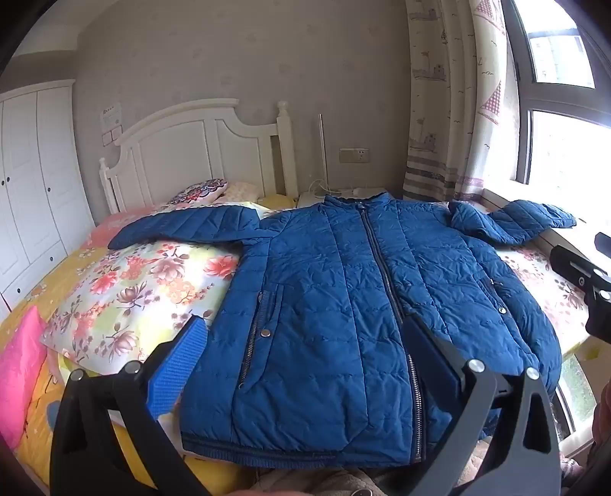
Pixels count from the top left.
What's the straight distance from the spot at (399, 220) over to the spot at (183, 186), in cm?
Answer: about 134.6 cm
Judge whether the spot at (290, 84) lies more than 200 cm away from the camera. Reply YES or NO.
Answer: NO
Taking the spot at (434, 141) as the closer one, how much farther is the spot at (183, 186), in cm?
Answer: about 45.7 cm
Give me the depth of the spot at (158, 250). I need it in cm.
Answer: about 45.0 cm
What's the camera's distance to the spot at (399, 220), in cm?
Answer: about 54.9 cm
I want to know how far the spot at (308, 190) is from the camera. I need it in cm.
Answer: about 136.9 cm
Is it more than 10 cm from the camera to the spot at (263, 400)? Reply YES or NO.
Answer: YES
